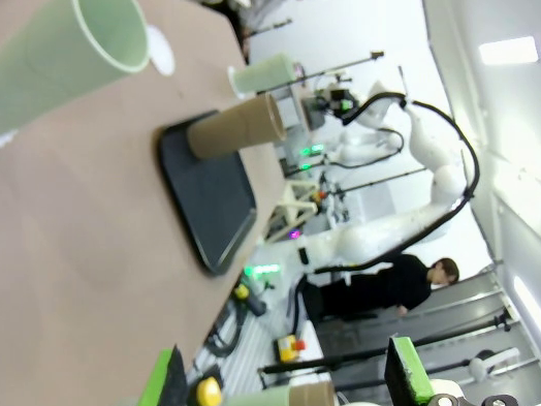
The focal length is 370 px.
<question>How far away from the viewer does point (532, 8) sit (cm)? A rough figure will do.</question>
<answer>193 centimetres</answer>
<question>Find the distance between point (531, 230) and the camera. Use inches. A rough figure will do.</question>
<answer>114 inches</answer>
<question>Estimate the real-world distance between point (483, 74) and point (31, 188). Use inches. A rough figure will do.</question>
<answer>143 inches</answer>
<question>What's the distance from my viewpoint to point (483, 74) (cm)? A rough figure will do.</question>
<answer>295 centimetres</answer>
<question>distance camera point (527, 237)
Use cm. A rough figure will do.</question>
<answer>300 centimetres</answer>
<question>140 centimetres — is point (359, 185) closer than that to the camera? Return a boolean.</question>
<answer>false</answer>
